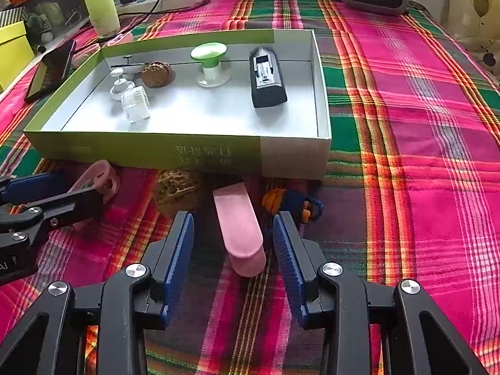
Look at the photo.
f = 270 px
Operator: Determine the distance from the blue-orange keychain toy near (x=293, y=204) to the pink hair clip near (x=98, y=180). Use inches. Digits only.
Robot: 4.9
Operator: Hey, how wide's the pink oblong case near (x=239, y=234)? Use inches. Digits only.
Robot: 0.7
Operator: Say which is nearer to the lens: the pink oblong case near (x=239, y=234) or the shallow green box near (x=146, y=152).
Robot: pink oblong case
